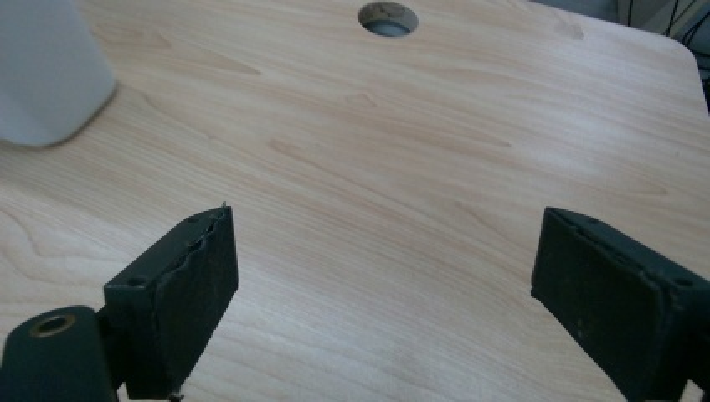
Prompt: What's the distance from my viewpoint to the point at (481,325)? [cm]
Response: 17.5 cm

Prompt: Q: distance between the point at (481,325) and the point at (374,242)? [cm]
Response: 6.6 cm

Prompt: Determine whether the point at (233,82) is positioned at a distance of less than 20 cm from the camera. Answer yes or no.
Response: no

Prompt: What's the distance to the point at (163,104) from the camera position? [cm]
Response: 23.2 cm

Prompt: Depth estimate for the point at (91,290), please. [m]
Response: 0.169 m

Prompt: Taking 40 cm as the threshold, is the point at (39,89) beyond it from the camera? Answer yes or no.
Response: no

